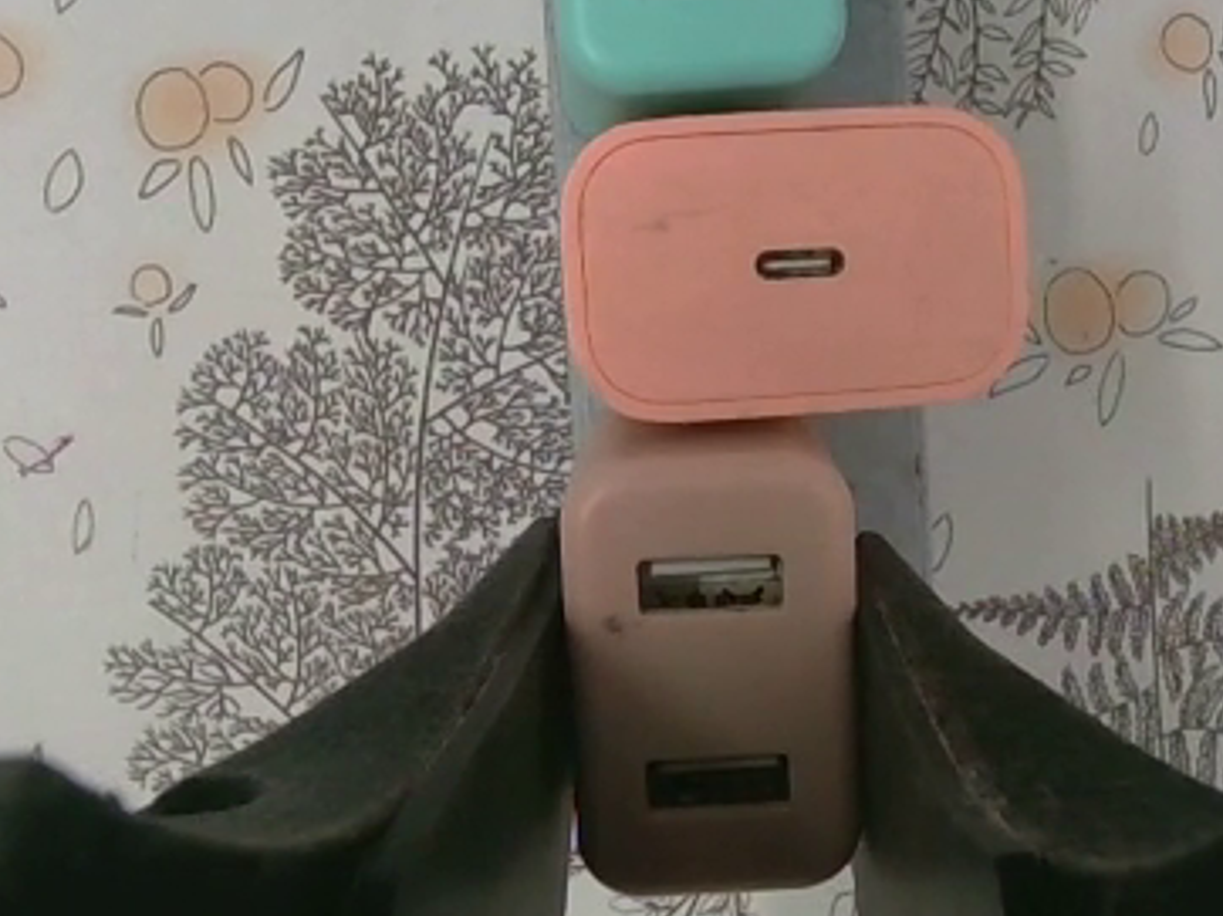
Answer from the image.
| the brown plug len (centimeters) | 4.3 |
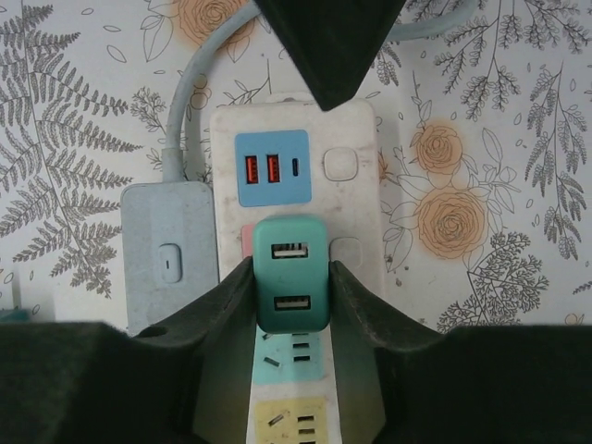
| the teal plug len (centimeters) | 4.0 |
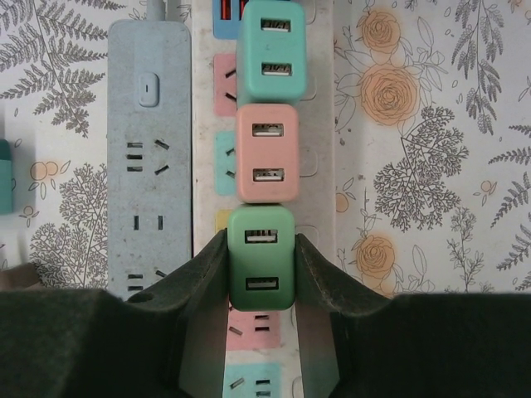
| the pink plug at 267,152 len (centimeters) | 3.9 |
